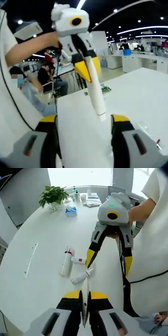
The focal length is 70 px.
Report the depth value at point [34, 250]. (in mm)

The depth at point [34, 250] is 455 mm.

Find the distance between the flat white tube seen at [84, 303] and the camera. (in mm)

Measured from the camera, the flat white tube seen at [84, 303] is 78 mm away.

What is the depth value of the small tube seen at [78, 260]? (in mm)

From the viewpoint of this photo, the small tube seen at [78, 260] is 360 mm away.

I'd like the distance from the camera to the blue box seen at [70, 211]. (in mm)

The blue box seen at [70, 211] lies at roughly 619 mm from the camera.

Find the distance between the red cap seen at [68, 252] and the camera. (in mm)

Seen from the camera, the red cap seen at [68, 252] lies at a depth of 382 mm.

